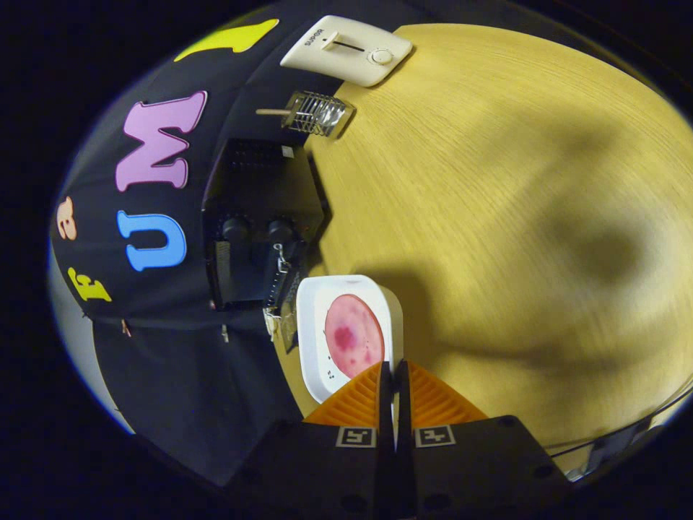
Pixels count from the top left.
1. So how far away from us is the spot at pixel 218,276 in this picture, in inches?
That's 14.9 in.
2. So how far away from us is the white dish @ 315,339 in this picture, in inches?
That's 10.1 in.
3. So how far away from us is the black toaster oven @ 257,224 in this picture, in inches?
That's 12.2 in.
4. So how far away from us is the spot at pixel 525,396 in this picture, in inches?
That's 4.5 in.
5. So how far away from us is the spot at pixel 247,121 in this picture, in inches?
That's 19.7 in.
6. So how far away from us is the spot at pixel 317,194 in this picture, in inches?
That's 14.1 in.
